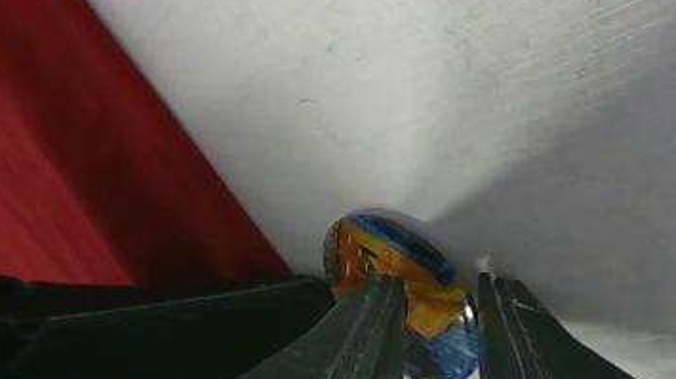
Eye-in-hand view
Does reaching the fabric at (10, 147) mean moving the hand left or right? Left.
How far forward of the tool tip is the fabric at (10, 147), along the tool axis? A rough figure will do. Roughly 7cm.
